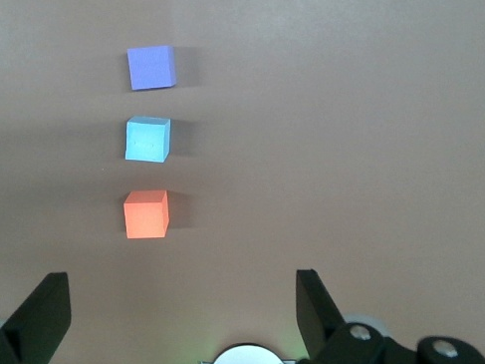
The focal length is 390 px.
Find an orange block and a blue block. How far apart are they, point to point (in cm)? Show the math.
Orange block: at (144, 205), depth: about 61.9 cm
Blue block: at (151, 65), depth: about 57.3 cm
Gap across the image: about 21.8 cm
Depth gap = 61.9 - 57.3 = 4.6 cm
Straight-line distance = sqrt(gap across the image^2 + depth gap^2) = sqrt(21.8^2 + 4.6^2) = 22.3 cm
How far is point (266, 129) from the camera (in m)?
0.640
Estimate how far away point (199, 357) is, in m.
0.740
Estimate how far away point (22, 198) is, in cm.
68.7
